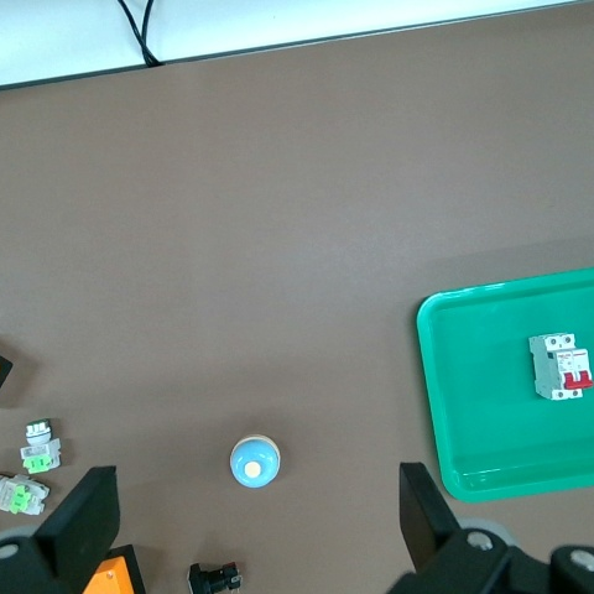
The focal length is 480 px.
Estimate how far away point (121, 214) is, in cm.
63.9
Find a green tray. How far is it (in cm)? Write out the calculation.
Location: (507, 442)
Opposite edges: (546, 276), (576, 487)
Size in the image = sqrt((576 - 546)^2 + (487 - 276)^2) = 213 px
True size ≈ 26.7 cm
Depth = focal length * true size / size in the image = 480 * 26.7 / 213 = 60.2 cm
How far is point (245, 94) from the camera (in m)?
0.634
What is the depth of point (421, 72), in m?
0.626
